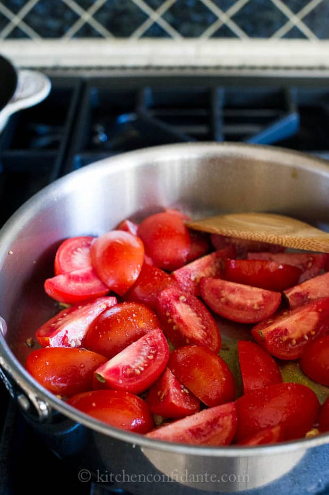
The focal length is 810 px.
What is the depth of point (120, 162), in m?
0.65
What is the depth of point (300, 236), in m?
0.61
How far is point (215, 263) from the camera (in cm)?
64.6
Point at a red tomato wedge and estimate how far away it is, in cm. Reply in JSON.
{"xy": [201, 427], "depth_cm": 49.6}
